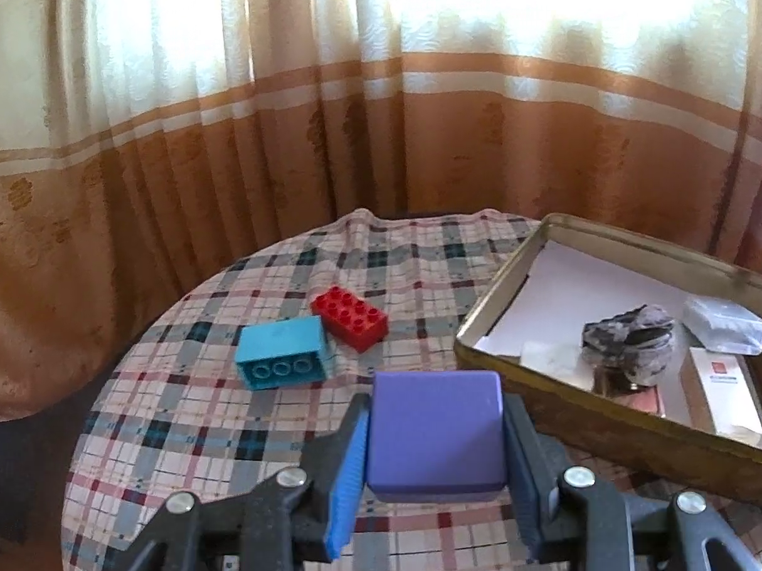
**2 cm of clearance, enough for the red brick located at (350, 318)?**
No.

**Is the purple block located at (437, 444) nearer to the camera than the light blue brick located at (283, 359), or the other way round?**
purple block

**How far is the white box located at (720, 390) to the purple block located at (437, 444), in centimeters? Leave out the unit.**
20.8

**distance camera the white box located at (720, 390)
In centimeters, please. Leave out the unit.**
19.4

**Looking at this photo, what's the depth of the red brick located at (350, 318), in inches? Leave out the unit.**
11.6

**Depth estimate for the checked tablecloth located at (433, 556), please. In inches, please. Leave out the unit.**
6.8

